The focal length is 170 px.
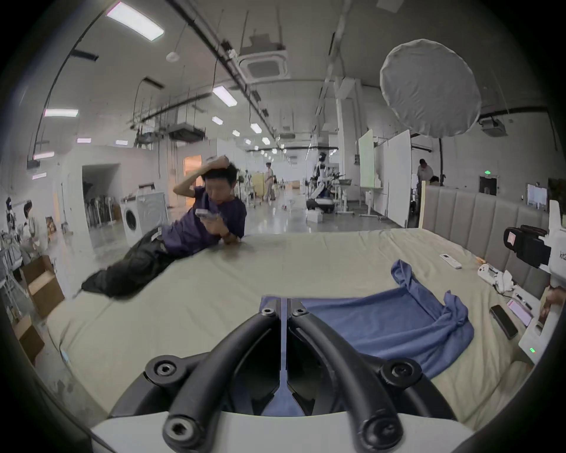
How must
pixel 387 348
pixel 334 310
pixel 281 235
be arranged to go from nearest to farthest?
pixel 387 348
pixel 334 310
pixel 281 235

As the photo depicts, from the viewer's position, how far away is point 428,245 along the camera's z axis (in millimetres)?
665

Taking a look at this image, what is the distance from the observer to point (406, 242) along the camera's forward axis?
27.23 inches

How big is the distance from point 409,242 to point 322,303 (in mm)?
639

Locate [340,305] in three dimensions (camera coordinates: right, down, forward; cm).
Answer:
(13.6, 18.5, 35.6)

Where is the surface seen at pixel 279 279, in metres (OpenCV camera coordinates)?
(-0.009, 0.138, 0.433)

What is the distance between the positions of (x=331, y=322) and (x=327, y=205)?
9.555 feet

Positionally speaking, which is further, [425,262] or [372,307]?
[425,262]

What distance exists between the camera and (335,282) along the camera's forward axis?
0.433 m

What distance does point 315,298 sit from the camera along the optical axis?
1.236ft

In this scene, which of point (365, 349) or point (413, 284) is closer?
point (365, 349)

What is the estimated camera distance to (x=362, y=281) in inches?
17.26

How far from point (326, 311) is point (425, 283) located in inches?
15.36

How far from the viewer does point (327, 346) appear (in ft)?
0.198

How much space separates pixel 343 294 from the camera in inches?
15.43

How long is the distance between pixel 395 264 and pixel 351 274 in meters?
0.185

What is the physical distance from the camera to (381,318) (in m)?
0.315

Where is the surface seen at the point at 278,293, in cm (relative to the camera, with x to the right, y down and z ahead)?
(-1.2, 15.9, 38.3)

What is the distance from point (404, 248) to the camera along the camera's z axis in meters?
0.635

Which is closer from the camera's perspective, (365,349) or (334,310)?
(365,349)

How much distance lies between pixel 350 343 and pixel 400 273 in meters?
0.317

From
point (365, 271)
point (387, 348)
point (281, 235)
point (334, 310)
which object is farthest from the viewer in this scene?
point (281, 235)

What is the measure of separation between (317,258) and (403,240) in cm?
52.4
